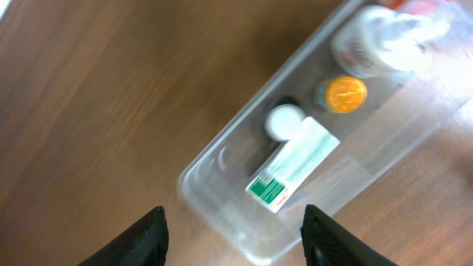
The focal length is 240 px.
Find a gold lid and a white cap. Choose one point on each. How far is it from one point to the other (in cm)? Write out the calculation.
Gold lid: at (345, 92), depth ≈ 25.0 cm
White cap: at (286, 117), depth ≈ 20.6 cm
Difference in the image plane ≈ 7.7 cm
Depth difference = 25.0 - 20.6 = 4.4 cm
Straight-line distance = √(difference in the image plane² + depth difference²) = √(7.7² + 4.4²) = 8.9 cm
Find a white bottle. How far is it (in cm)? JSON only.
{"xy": [377, 49], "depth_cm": 19.6}
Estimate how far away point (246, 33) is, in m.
0.31
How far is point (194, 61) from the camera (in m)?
0.32
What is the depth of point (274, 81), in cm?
31.3
